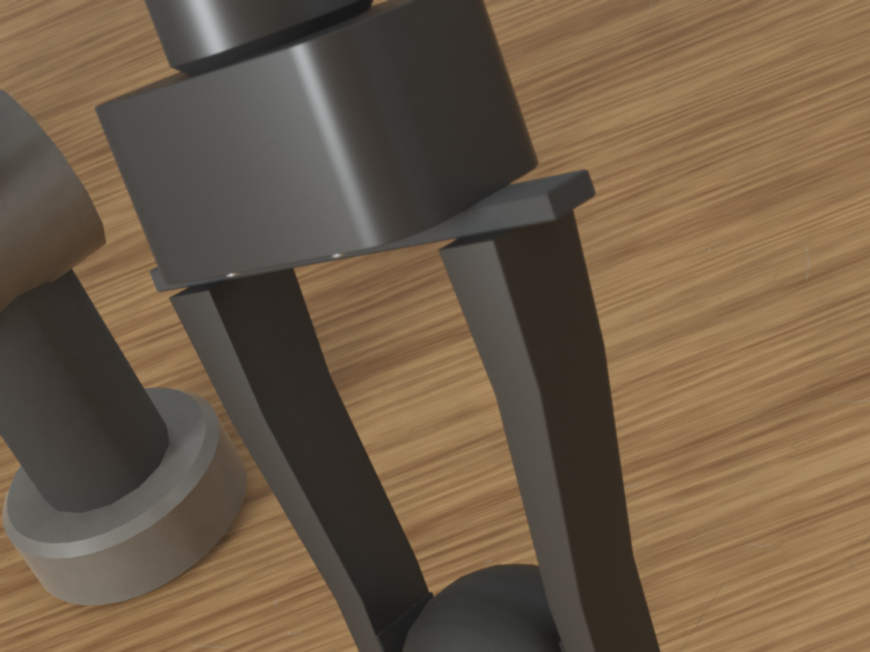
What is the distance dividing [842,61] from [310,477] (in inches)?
17.84

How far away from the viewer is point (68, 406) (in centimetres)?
63.1

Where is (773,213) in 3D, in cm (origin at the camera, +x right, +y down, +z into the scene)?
(14.0, -4.7, 71.1)

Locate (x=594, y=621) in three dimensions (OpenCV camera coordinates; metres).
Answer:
(0.035, 0.064, 0.372)

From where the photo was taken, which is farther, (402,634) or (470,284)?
(402,634)

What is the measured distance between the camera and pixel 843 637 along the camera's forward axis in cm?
53.2

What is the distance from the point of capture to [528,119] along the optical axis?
0.838 metres

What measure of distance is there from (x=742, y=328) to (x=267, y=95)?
356mm

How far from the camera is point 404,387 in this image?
2.322ft

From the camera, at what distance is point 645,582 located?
0.578 m

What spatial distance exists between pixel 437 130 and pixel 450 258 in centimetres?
2.6

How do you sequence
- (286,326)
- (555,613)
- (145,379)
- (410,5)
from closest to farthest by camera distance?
(410,5)
(555,613)
(286,326)
(145,379)

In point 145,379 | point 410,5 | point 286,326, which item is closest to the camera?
point 410,5

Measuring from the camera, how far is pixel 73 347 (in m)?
0.625

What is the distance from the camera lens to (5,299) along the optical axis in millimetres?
599

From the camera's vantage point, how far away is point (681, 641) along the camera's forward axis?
0.553 meters

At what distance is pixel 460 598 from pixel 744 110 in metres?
0.434

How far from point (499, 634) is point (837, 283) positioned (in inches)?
12.66

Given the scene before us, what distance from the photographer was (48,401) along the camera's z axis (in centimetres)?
62.6

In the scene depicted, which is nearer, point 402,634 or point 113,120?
point 113,120

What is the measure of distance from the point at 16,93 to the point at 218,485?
50.2 centimetres

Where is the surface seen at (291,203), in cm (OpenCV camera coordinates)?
(-2.9, -2.5, 35.1)

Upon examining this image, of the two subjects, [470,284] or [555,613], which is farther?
[555,613]
